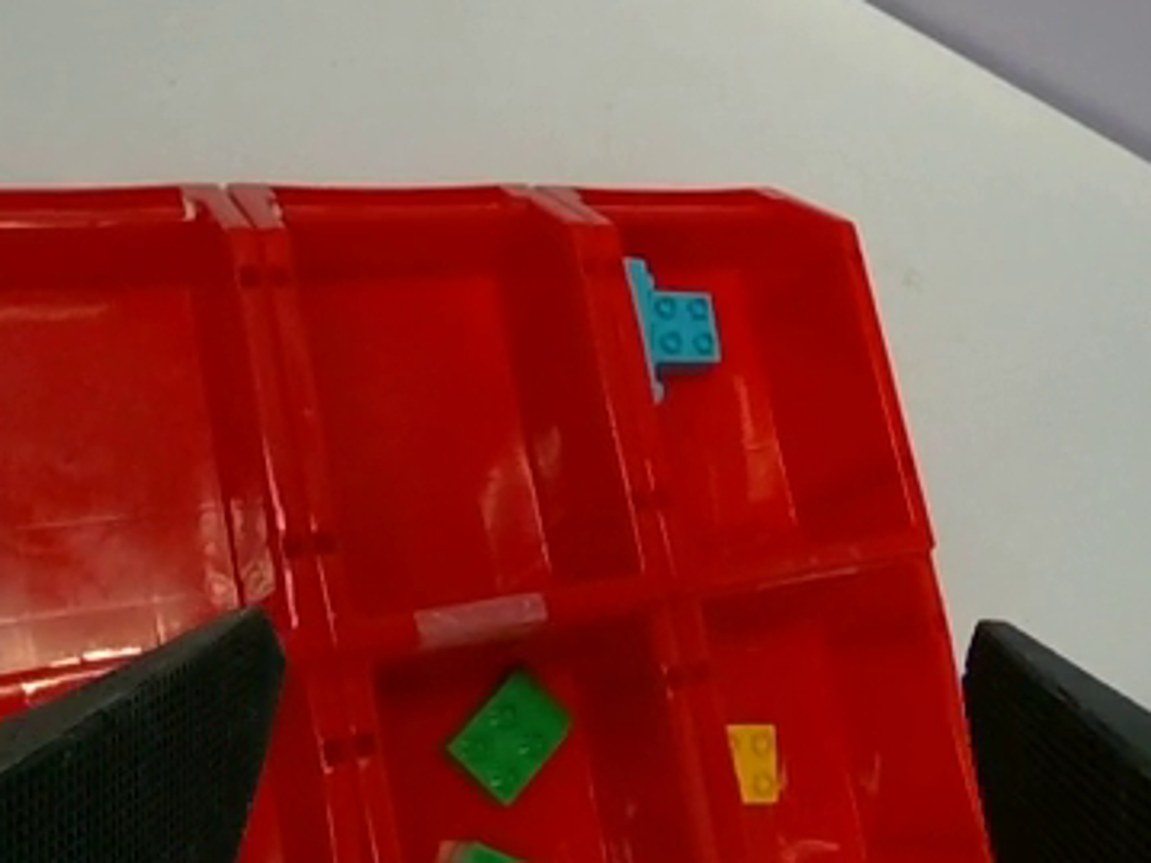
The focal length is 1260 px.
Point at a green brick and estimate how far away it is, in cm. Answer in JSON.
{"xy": [517, 733], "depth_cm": 46.9}
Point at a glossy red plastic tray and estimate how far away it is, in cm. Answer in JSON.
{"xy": [145, 412], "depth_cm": 44.9}
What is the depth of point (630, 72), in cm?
58.0
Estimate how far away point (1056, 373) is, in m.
0.662
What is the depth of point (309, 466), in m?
0.397
